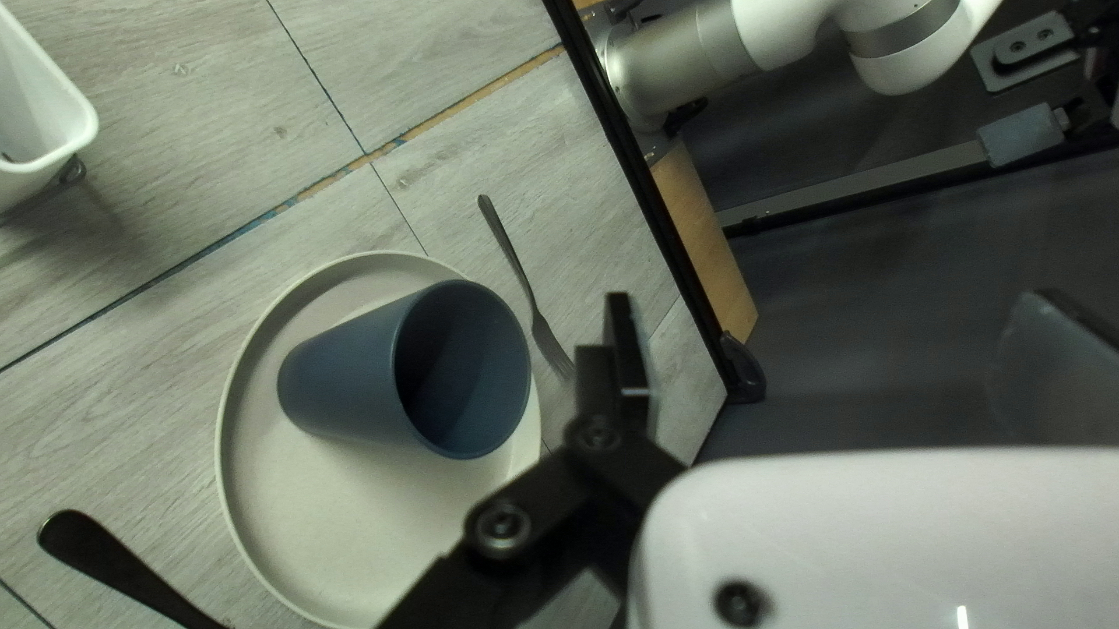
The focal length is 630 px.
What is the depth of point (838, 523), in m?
0.076
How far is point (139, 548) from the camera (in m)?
0.330
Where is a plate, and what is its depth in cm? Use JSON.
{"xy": [344, 509], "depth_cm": 41.1}
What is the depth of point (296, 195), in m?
0.420
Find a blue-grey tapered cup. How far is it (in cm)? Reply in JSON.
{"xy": [414, 374], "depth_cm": 40.0}
